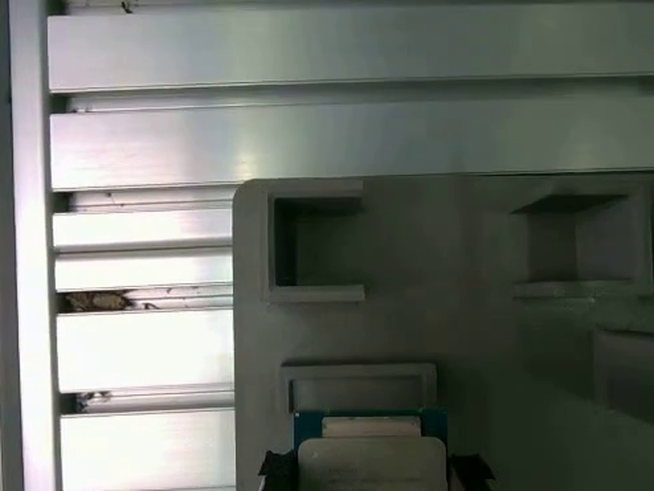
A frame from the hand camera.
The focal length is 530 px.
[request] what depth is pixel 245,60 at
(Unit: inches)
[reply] 8.5 inches
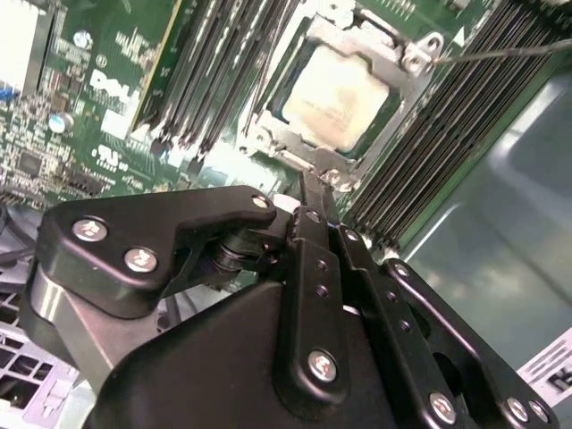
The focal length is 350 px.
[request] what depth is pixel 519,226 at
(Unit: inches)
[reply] 6.3 inches
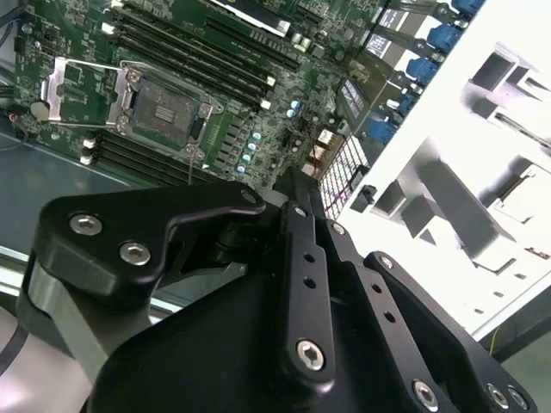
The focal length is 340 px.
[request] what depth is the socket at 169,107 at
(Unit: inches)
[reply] 13.2 inches
